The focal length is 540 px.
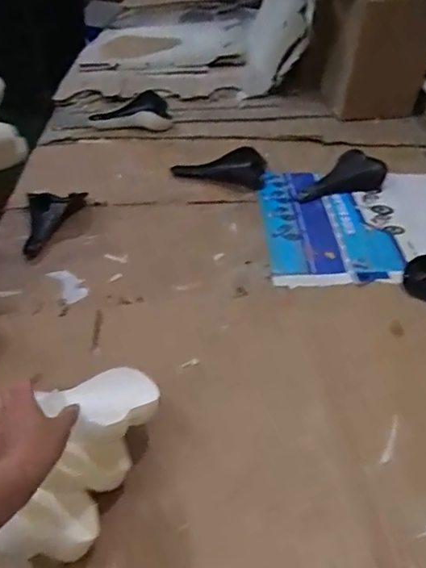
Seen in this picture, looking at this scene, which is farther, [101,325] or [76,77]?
[76,77]

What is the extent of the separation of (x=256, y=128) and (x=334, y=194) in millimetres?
448

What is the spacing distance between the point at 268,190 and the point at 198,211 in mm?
193

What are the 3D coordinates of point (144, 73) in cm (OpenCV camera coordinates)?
(-25.5, -77.7, 194.3)

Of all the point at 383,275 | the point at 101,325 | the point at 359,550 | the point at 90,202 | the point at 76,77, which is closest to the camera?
the point at 359,550

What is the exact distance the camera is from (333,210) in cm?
129.7

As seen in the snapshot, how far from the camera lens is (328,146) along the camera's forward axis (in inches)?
63.67

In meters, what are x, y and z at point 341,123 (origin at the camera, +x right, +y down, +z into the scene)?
(0.397, -0.497, 1.651)

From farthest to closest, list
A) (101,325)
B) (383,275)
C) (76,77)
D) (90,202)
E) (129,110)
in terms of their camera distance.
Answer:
1. (76,77)
2. (129,110)
3. (90,202)
4. (383,275)
5. (101,325)

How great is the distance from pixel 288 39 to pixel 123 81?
0.609m

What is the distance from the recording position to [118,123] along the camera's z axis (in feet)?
5.335

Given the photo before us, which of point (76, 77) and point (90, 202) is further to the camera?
point (76, 77)

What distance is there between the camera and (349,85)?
5.691ft

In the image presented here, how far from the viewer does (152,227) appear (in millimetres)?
1285

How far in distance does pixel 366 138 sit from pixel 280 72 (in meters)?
0.381

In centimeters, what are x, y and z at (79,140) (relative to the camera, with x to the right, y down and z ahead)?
(-40.8, -43.7, 160.6)

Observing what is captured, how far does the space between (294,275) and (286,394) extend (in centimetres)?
24.6

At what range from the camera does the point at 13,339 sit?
3.305 feet

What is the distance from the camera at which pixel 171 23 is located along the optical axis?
7.519 ft

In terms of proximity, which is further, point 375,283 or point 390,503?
point 375,283

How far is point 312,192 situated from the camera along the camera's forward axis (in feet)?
4.472

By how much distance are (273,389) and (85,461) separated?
0.456 m

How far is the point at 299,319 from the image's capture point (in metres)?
1.087
